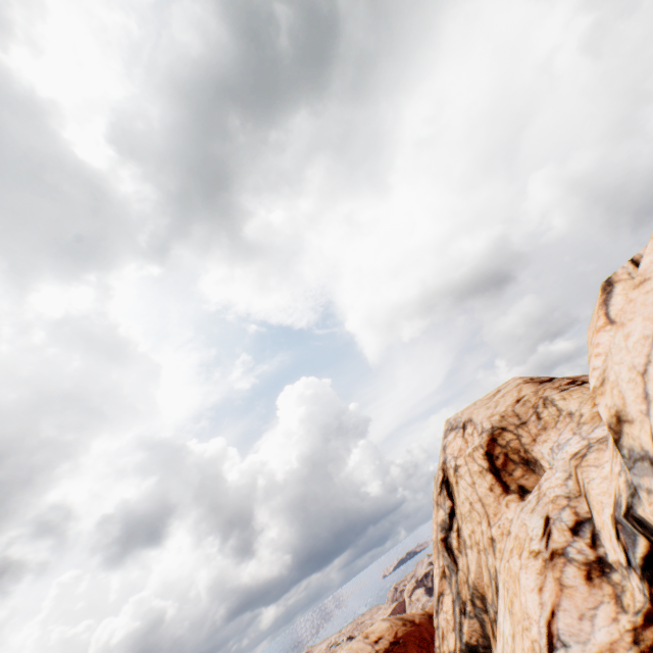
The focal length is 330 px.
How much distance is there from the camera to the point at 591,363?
7.08m

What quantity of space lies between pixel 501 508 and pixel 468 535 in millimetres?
2677

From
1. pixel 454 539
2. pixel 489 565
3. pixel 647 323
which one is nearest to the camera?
pixel 647 323

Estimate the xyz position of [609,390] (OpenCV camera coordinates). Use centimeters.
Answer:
(537, 121, 620)

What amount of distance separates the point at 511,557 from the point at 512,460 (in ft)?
11.0

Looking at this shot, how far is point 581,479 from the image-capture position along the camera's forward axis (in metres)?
8.56

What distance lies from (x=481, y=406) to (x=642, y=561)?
911 cm

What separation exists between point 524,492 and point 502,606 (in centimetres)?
355

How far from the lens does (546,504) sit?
932 cm

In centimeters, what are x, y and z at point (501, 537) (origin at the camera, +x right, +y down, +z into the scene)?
(605, 728, 1128)

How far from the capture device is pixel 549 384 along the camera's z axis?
1340cm

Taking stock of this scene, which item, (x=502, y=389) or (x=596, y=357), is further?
(x=502, y=389)

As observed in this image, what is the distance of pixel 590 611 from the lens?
678 centimetres

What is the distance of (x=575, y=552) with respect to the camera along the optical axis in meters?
7.82

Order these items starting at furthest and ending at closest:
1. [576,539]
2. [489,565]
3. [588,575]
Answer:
[489,565]
[576,539]
[588,575]

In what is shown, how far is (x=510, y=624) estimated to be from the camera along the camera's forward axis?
9.49 metres

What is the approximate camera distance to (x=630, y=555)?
6488 mm

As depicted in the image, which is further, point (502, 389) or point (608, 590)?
point (502, 389)

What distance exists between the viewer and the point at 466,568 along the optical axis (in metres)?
13.2

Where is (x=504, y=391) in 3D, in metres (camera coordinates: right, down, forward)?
(8.26, 3.00, 15.14)

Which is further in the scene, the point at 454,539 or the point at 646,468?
the point at 454,539

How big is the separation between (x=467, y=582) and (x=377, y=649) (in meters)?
10.2

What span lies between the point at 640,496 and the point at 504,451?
22.9 feet
